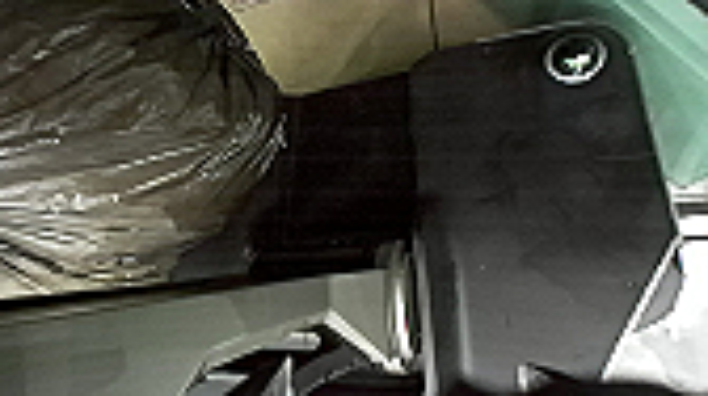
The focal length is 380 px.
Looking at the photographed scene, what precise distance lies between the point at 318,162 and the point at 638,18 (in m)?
0.369

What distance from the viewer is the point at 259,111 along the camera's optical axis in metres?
0.339

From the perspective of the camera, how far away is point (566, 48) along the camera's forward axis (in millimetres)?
371

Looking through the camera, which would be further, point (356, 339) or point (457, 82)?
point (457, 82)

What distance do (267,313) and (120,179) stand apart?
0.160 meters

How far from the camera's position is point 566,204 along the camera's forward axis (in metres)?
0.350

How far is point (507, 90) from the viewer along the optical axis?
38.5 centimetres

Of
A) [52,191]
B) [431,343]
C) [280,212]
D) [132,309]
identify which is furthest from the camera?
[280,212]

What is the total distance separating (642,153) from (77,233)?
0.459m

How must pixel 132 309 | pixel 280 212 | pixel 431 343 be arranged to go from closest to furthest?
1. pixel 132 309
2. pixel 431 343
3. pixel 280 212

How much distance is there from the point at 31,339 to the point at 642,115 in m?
0.436

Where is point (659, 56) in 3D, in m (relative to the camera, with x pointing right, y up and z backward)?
(0.300, 0.138, -0.371)

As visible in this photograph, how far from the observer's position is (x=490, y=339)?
34.9 cm

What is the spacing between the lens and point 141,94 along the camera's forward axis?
0.840 ft

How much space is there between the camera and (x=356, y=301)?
0.265 meters

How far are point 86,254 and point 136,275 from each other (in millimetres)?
53

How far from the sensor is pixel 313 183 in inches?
18.65

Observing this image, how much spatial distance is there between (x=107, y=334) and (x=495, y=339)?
0.321 m

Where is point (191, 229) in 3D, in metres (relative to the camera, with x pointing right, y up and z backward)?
(-0.137, -0.027, -0.323)

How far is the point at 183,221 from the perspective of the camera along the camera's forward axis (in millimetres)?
308

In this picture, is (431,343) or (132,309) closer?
(132,309)

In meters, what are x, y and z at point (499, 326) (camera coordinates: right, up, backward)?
(0.134, -0.119, -0.349)

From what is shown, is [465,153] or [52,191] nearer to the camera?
[52,191]
